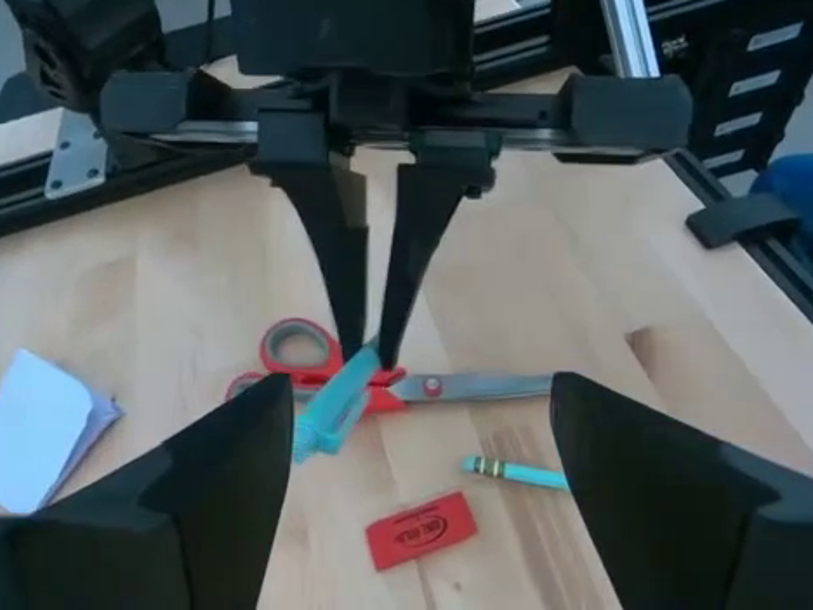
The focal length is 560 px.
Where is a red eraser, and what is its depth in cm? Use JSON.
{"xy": [433, 525], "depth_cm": 25.7}
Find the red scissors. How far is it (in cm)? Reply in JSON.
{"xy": [398, 390], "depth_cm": 30.1}
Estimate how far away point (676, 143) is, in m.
0.151
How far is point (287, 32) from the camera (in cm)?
13.0
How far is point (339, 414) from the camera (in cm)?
14.2
